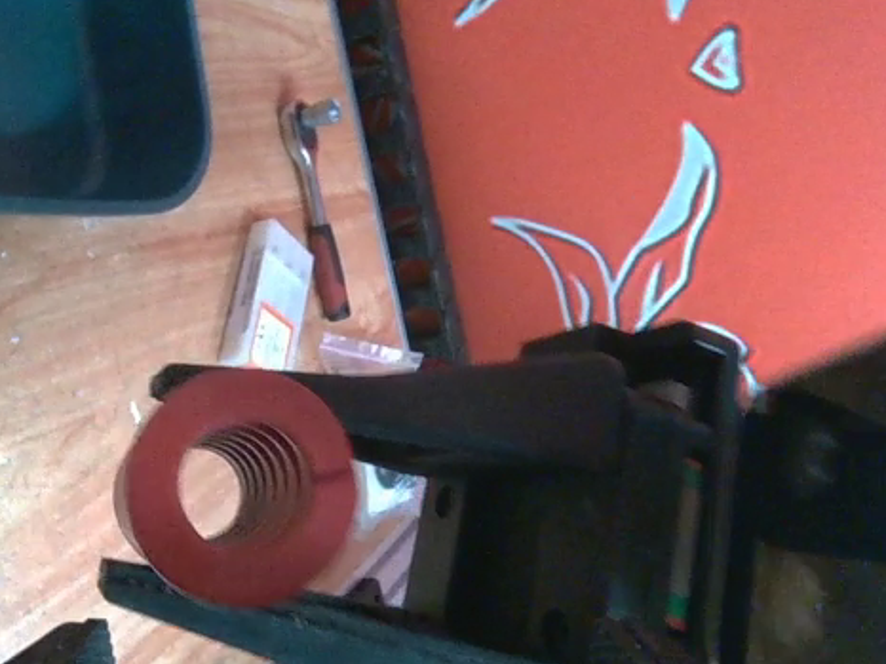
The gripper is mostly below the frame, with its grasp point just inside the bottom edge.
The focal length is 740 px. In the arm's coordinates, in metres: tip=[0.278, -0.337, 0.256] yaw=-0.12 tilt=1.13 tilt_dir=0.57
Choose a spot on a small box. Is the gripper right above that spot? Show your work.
Small box: at (261, 335)
Spot straight below the gripper: (160, 631)
Gap right in the image ≈ 0.252 m
Gap up in the image ≈ 0.125 m
Image right, in the arm's axes = (cos(yaw), sin(yaw)) = (cos(-0.12), sin(-0.12)) = (0.993, -0.120)
Image up, in the arm's axes = (-sin(yaw), cos(yaw)) = (0.120, 0.993)
Move = gap right × image right + gap up × image up = 0.252 × (0.993, -0.120) + 0.125 × (0.120, 0.993) = (0.265, 0.094) m
New position = tip + move = (0.278, -0.337) + (0.265, 0.094) = (0.543, -0.243) m
Length of the move = √(0.265² + 0.094²) = 0.281 m
Lined up (within 0.02 m)? 0.281 ≥ 0.02, so no
